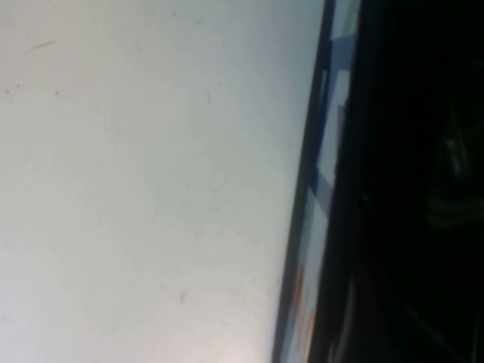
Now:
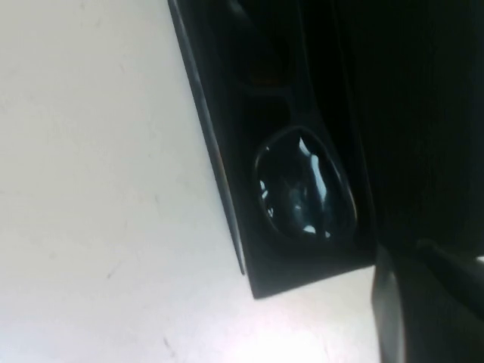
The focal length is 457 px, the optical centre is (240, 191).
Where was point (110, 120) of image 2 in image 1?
[169, 155]
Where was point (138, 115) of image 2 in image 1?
[213, 161]
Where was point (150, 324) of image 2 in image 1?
out of view
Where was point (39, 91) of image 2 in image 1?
[80, 75]
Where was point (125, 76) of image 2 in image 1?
[217, 97]
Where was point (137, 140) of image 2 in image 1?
[198, 197]
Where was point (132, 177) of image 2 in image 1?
[171, 247]
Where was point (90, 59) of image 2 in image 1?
[174, 54]
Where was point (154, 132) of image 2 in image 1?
[228, 195]
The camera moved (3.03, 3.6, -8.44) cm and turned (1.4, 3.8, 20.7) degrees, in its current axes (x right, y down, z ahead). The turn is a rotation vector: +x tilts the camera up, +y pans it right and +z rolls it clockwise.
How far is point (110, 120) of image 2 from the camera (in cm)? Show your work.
Same point in image 1: (169, 155)
Lens distortion: small
Without the rotation = (169, 155) rotated by (-1.4, -3.8, -20.7) degrees = (132, 199)
Parallax in y = 199 - 120 = 79 px
Pixels from centre = 199 - 191 = 8 px
Depth = (focal length · move down - pixels from centre · move ahead) / parallax = (457 · 3.6 - 8 · (-8.44)) / 79 = (1645.2 - (-67.52)) / 79 = 1712.72 / 79 = 21.7 cm
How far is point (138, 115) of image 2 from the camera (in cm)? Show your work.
Same point in image 1: (213, 161)
Lens distortion: small
Without the rotation = (213, 161) rotated by (-1.4, -3.8, -20.7) degrees = (176, 189)
Parallax in y = 189 - 115 = 74 px
Pixels from centre = 189 - 191 = -2 px
Depth = (focal length · move down - pixels from centre · move ahead) / parallax = (457 · 3.6 - (-2) · (-8.44)) / 74 = (1645.2 - 16.88) / 74 = 1628.32 / 74 = 22.0 cm
